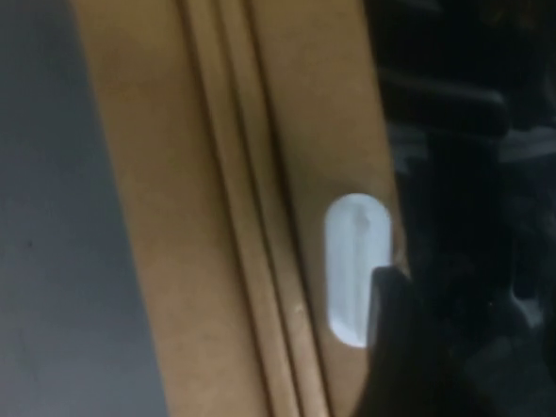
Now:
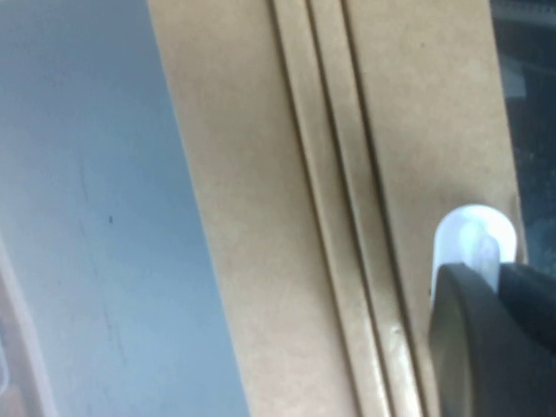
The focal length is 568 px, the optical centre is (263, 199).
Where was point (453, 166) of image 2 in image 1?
[344, 170]
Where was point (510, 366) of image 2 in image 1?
on the gripper
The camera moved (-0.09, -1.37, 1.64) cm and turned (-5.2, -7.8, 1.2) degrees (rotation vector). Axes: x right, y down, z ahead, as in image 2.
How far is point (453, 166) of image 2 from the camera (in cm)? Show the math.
In image 1: (344, 170)
Lens distortion: small
Without the rotation = (344, 170) rotated by (5.2, 7.8, -1.2) degrees = (425, 114)
Parallax in y = 114 - 166 = -52 px
Pixels from centre = 114 - 199 = -85 px
Depth = (focal length × move down - pixels from centre × move ahead) / parallax = (568 × (-1.37) - (-85) × 1.64) / (-52) = (-778.16 - (-139.4)) / (-52) = -638.76 / (-52) = 12.3 cm
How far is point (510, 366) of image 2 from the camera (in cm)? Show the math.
In image 1: it moves with the camera, so can't triangulate
Estimated depth ≈ 7.6 cm
